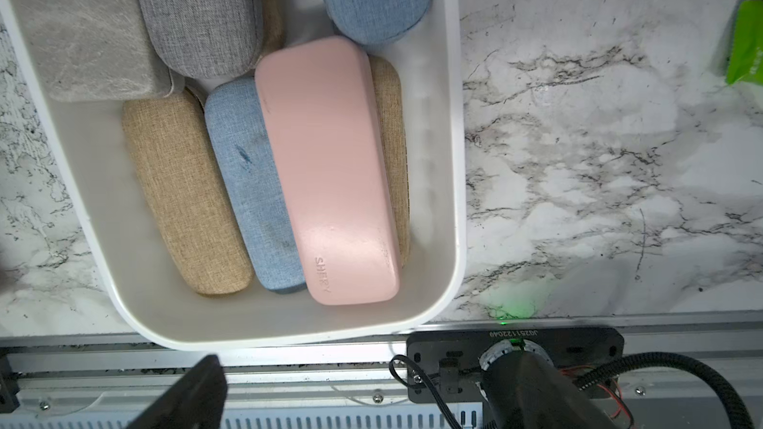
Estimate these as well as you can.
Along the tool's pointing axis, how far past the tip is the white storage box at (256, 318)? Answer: 12.0 cm forward.
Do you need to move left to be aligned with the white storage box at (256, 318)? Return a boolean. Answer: true
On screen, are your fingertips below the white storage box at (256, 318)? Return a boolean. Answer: True.
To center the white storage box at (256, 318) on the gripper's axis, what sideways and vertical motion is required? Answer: 9.1 cm left and 10.1 cm down.
